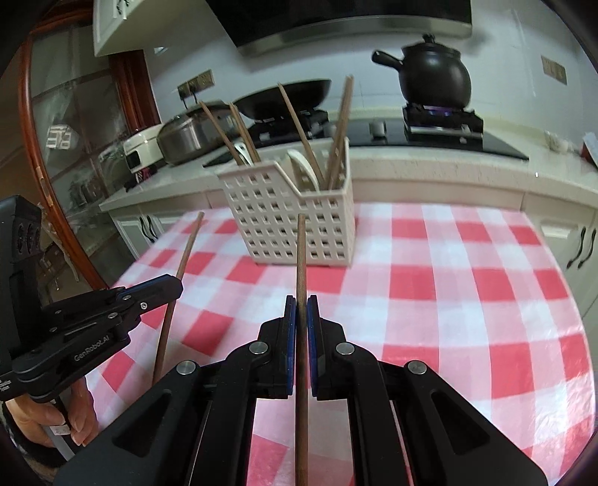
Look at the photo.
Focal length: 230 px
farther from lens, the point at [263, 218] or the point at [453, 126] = point at [453, 126]
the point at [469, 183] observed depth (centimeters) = 31.3
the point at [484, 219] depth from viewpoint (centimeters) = 30.6
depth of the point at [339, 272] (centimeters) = 29.0
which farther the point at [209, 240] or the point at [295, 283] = point at [209, 240]
